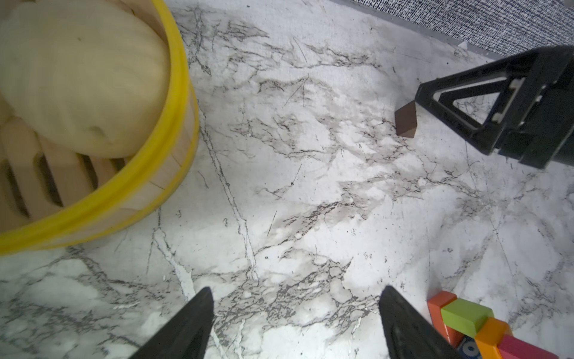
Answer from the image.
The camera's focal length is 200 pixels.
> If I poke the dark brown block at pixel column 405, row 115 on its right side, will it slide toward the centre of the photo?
Yes.
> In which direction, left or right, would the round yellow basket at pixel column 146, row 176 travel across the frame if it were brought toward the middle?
Right.
